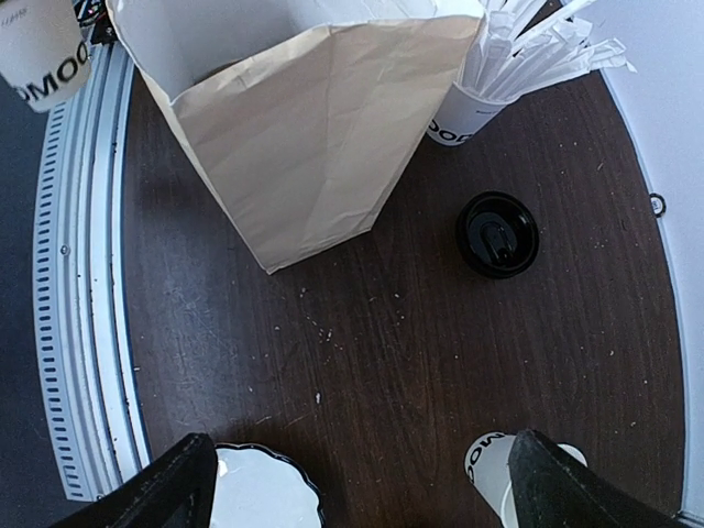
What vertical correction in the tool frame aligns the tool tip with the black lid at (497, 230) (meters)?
down by 0.033
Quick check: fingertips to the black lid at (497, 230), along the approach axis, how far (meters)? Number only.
0.293
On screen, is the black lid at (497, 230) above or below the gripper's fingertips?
above
